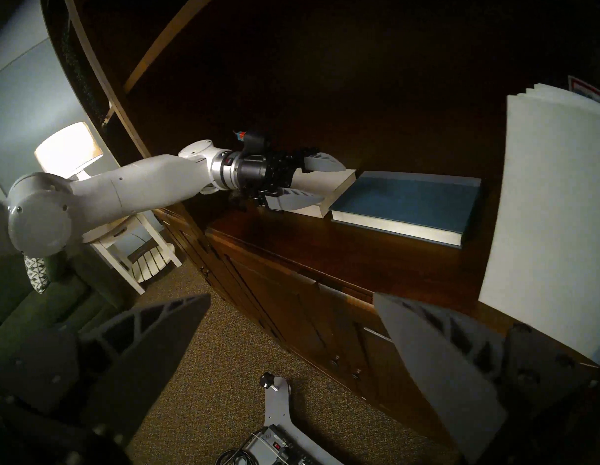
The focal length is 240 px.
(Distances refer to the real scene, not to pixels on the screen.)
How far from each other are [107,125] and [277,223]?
782 millimetres

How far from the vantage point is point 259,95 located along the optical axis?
0.610 meters

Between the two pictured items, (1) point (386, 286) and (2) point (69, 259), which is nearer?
(1) point (386, 286)

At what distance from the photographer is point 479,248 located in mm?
331

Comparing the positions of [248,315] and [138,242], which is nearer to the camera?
[248,315]

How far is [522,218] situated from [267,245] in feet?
1.375

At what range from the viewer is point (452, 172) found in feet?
1.422

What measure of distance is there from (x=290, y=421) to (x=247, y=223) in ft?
2.418

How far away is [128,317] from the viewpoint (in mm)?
70

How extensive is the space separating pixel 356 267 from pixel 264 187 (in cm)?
19.5

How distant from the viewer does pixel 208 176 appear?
45.1 centimetres

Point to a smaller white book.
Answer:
(324, 190)

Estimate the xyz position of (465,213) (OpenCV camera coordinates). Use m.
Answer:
(0.253, -0.028, 0.348)

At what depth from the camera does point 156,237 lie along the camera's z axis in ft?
6.152

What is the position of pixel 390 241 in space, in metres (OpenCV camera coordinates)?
(0.153, 0.015, 0.402)

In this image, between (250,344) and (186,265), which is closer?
(250,344)

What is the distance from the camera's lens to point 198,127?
608 mm

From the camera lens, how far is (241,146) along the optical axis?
72.1 centimetres
